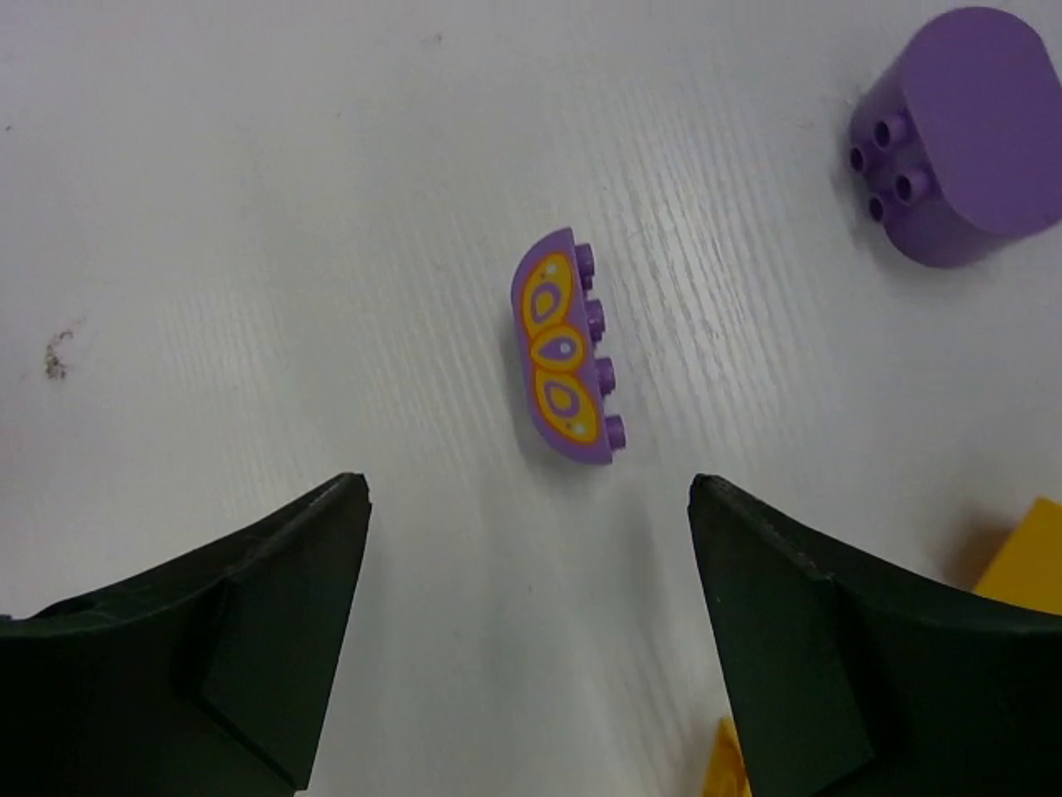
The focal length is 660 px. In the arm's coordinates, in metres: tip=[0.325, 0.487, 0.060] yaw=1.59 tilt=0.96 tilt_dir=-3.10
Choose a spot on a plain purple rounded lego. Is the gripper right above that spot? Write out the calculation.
Plain purple rounded lego: at (961, 140)
Spot straight below the gripper: (533, 481)
Offset right in the picture ≈ 0.112 m
Offset up in the picture ≈ 0.087 m
Picture right, in the arm's axes = (cos(yaw), sin(yaw)) = (cos(1.59), sin(1.59)) = (-0.019, 1.000)
Picture up, in the arm's axes = (-sin(yaw), cos(yaw)) = (-1.000, -0.019)
Move = offset right × picture right + offset up × picture up = 0.112 × (-0.019, 1.000) + 0.087 × (-1.000, -0.019) = (-0.089, 0.110) m
Target = tip + move = (0.325, 0.487) + (-0.089, 0.110) = (0.236, 0.597) m
Distance to move = √((-0.089)² + 0.110²) = 0.141 m
Lined up (within 0.02 m)? 0.141 ≥ 0.02, so no
